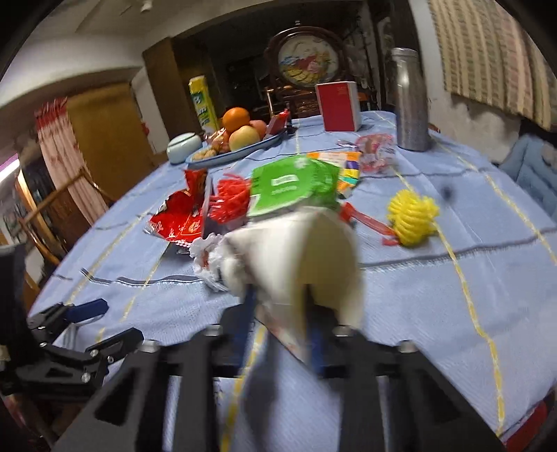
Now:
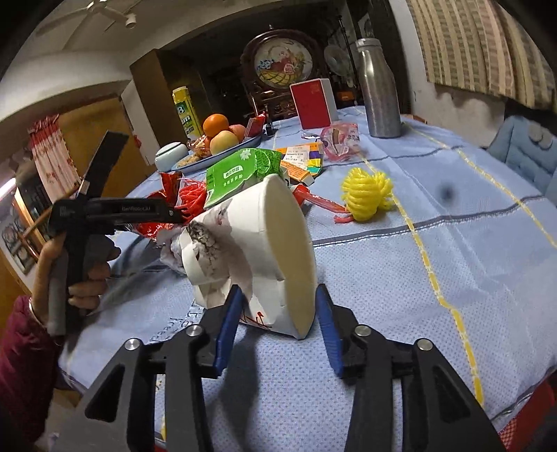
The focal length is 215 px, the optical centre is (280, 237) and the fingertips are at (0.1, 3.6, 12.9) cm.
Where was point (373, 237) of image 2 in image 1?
[419, 263]
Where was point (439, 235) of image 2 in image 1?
[475, 265]
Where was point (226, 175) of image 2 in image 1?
[275, 182]
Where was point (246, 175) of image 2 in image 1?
[303, 189]
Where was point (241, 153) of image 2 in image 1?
[295, 161]
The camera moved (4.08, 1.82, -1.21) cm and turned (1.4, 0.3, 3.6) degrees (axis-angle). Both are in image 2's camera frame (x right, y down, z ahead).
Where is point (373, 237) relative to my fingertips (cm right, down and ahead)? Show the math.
In image 1: (419, 263)
Lens distortion: too large to triangulate
Estimated depth ≈ 16.0 cm
Right of the camera ≈ 7.4 cm
Down from the camera ≈ 0.0 cm
Offset = (right, down, depth) - fingertips = (7.4, 0.0, 16.0) - (0.1, 3.6, 12.9) = (7.3, -3.6, 3.1) cm
If I closed now, would that point be between the fingertips? no
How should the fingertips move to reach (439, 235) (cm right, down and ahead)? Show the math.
In image 1: (475, 265)
Lens distortion: too large to triangulate
Estimated depth ≈ 13.7 cm
Right of the camera ≈ 12.8 cm
Down from the camera ≈ -0.1 cm
Offset = (right, down, depth) - fingertips = (12.8, -0.1, 13.7) - (0.1, 3.6, 12.9) = (12.7, -3.7, 0.8) cm
If I closed now, would that point be between the fingertips? no
